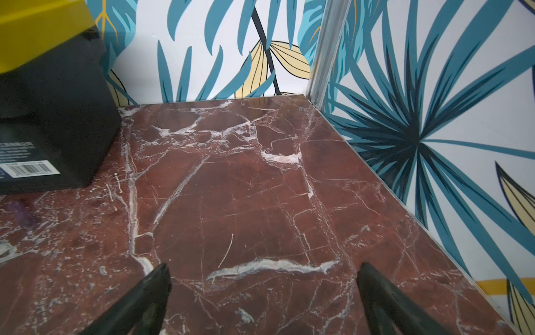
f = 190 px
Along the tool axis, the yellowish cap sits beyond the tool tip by 16cm.
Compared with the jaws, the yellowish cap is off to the left.
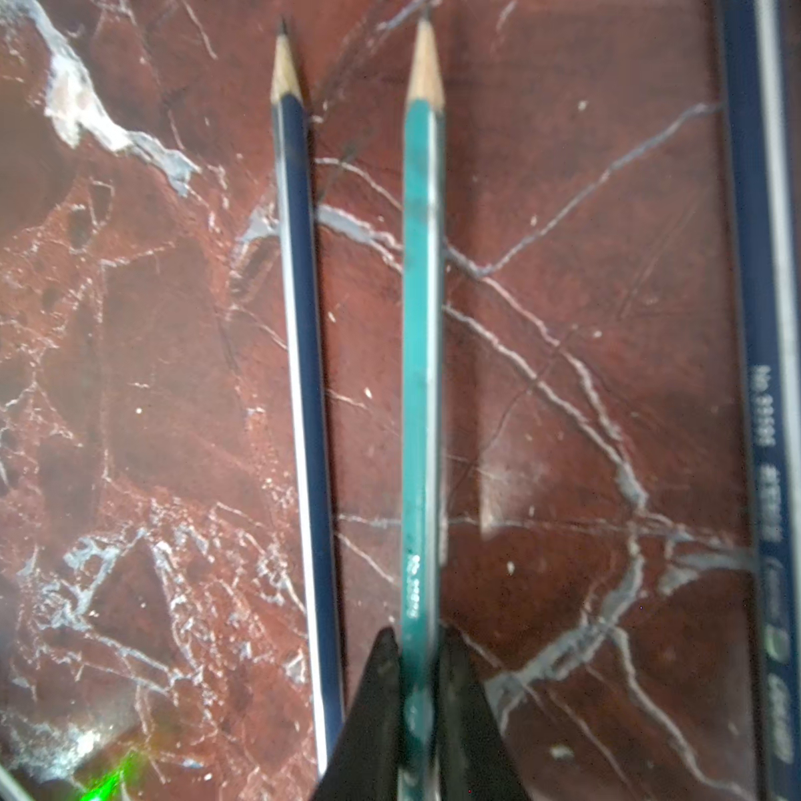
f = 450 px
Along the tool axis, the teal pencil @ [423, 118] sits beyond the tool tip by 3cm.
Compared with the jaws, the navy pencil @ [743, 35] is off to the right.
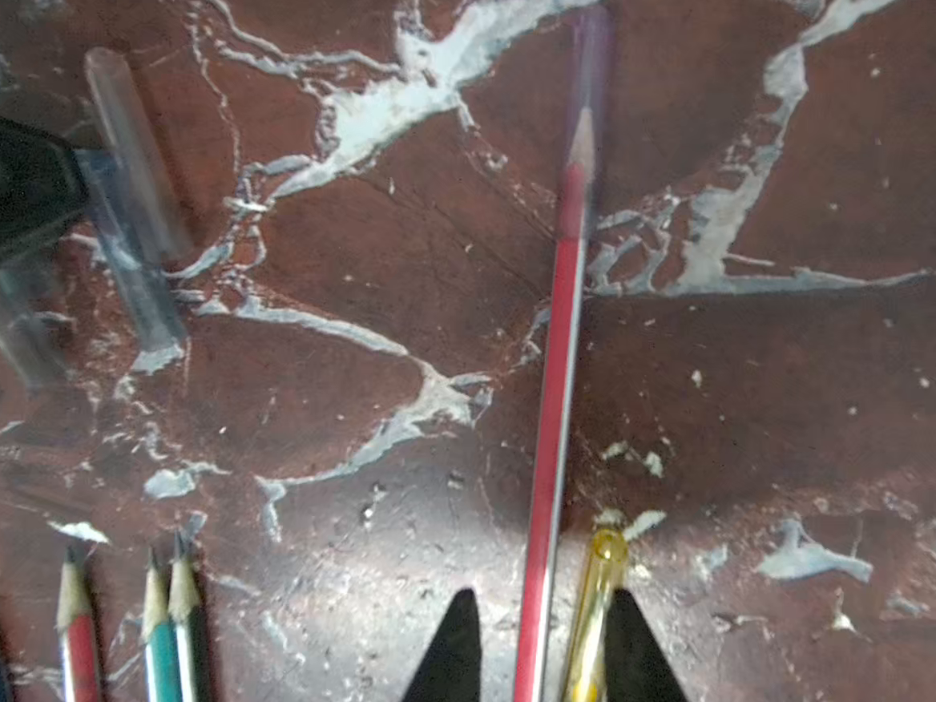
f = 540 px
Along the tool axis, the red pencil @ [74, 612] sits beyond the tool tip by 3cm.
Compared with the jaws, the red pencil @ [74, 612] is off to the left.
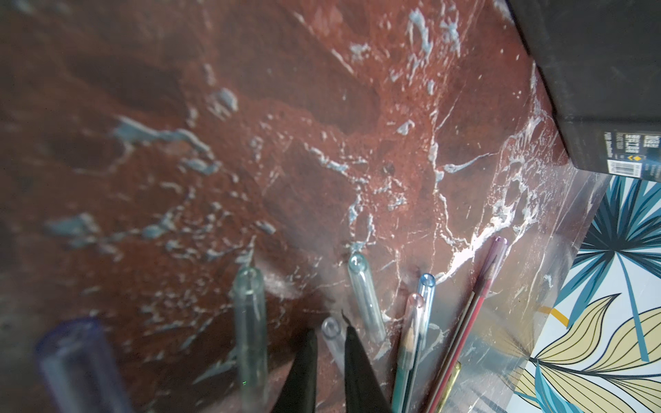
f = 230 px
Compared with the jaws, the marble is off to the left.
